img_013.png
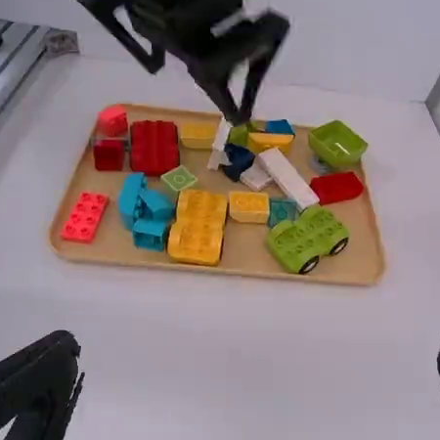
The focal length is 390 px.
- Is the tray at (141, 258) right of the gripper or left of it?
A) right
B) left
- B
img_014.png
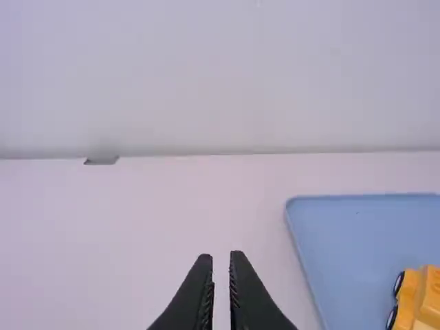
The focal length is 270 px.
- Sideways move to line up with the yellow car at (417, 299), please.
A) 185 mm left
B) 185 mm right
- B
